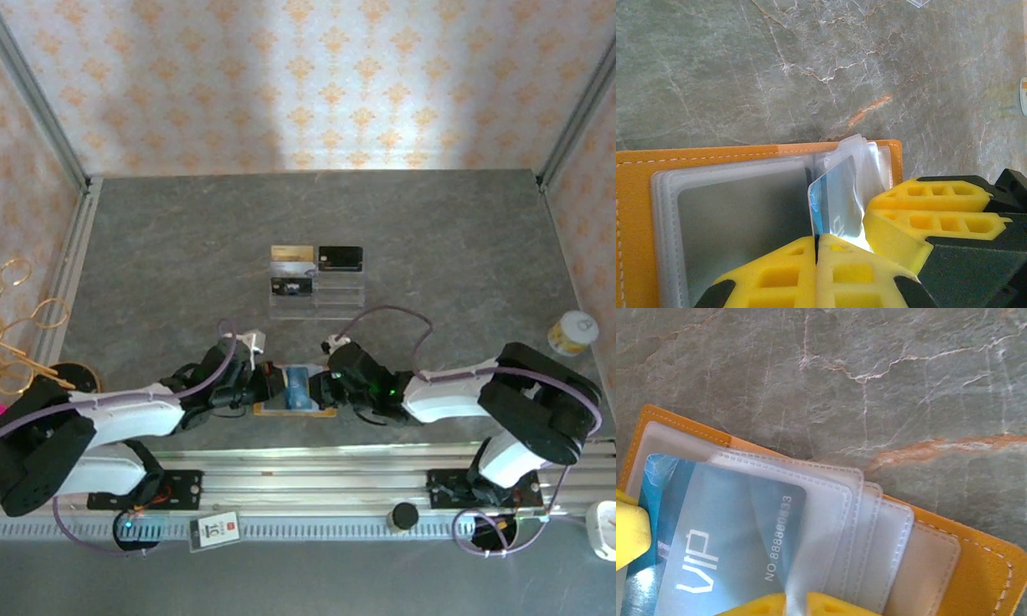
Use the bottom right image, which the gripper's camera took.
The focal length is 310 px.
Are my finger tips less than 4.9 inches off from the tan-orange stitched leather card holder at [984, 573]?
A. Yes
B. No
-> A. Yes
